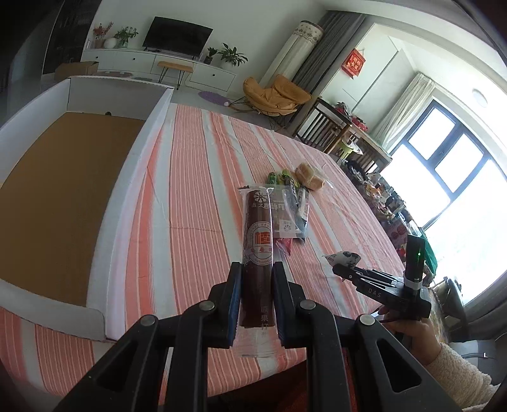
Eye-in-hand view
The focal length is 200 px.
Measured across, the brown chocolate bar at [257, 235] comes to 0.018 m.
